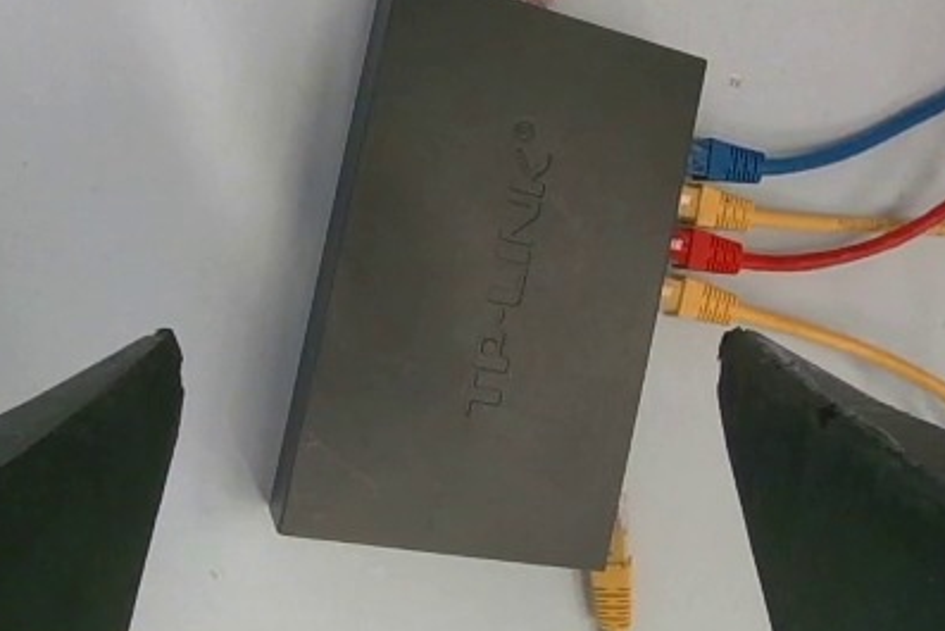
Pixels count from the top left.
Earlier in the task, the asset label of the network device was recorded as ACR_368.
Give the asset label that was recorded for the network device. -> The recorded asset label was ACR_368.
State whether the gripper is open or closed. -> Open
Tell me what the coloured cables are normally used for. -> They are normally used to connect devices to a wired network.
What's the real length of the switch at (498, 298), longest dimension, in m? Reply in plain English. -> At full length, the switch at (498, 298) measures close to 0.154 metres.
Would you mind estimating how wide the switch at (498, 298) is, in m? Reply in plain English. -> A gripper closing on the switch at (498, 298) needs an opening of about 0.100 metres.
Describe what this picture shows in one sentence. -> A dark grey TP-LINK network device lies on a white surface between two dark gripper fingers, with blue, yellow and red cables at its right side and another yellow plug near its bottom corner.
